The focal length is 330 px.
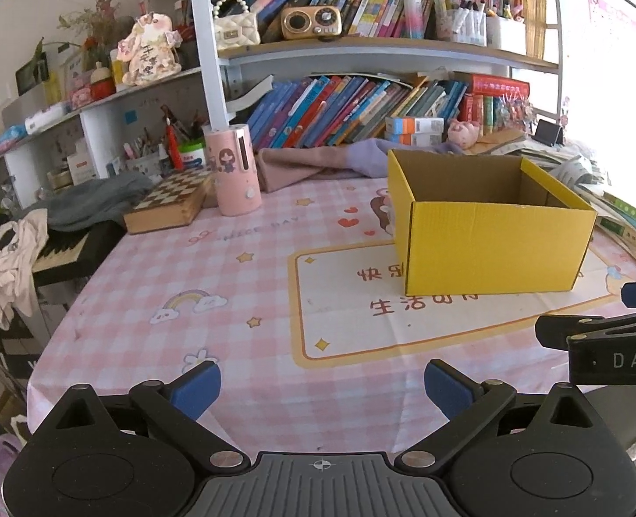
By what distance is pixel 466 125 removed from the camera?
74.6 centimetres

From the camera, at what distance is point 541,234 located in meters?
0.304

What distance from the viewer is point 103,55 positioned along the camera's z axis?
65.8cm

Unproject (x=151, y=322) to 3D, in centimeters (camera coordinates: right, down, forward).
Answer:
(-21.3, 7.8, 37.3)

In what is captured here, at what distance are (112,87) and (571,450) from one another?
1025 mm

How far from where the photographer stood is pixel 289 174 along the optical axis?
715mm

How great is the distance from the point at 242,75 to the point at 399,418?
1004 mm

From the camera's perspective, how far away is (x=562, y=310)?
0.320m

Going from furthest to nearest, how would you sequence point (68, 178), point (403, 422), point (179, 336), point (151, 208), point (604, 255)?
point (68, 178) > point (151, 208) > point (604, 255) > point (179, 336) > point (403, 422)

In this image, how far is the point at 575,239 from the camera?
302 millimetres

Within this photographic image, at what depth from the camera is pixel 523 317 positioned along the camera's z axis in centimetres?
32.1

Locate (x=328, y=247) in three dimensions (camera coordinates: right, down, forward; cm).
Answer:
(1.5, -1.6, 48.2)

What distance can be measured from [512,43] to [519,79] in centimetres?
35.6

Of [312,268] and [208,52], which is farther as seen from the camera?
[208,52]

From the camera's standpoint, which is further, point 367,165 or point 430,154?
point 367,165

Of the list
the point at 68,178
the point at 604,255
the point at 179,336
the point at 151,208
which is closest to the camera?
the point at 179,336

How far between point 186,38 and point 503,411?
92.3cm

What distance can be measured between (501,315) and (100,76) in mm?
1034

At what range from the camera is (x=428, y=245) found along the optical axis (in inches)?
12.91

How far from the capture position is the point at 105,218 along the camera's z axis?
61.2cm

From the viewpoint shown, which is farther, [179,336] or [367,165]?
[367,165]

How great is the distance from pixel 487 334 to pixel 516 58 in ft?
2.598

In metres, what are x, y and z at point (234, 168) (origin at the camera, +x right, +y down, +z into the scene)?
(-0.150, -0.164, 0.564)
